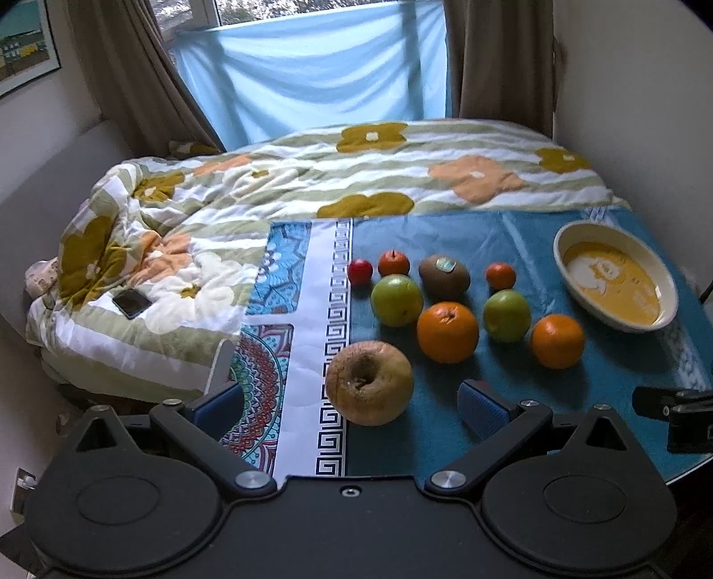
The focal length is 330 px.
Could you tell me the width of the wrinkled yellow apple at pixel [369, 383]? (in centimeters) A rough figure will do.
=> 7 cm
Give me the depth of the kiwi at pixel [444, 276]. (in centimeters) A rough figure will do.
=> 35 cm
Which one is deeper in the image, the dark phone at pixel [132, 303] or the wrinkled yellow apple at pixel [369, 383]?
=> the dark phone
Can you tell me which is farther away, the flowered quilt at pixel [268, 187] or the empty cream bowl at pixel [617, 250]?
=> the flowered quilt
